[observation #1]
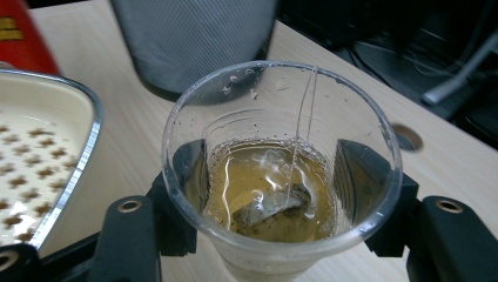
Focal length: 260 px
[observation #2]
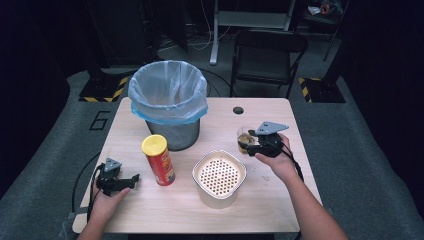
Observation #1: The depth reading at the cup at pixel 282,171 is 14.7 centimetres.
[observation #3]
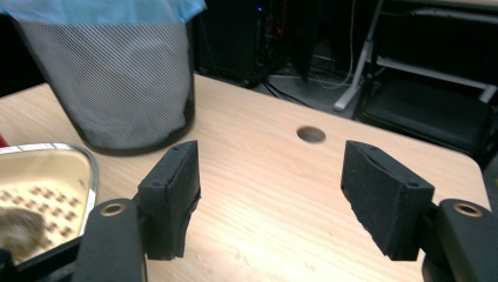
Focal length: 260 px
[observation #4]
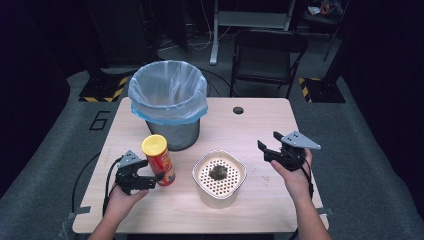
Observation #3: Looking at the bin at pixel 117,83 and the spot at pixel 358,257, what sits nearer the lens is the spot at pixel 358,257.
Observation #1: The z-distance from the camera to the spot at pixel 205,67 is 29.2 centimetres.
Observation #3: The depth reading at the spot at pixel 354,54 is 200.0 centimetres.
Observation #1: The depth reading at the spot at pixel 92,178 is 24.2 centimetres.
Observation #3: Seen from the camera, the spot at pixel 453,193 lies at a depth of 34.5 centimetres.
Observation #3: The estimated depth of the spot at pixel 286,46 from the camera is 217.4 centimetres.
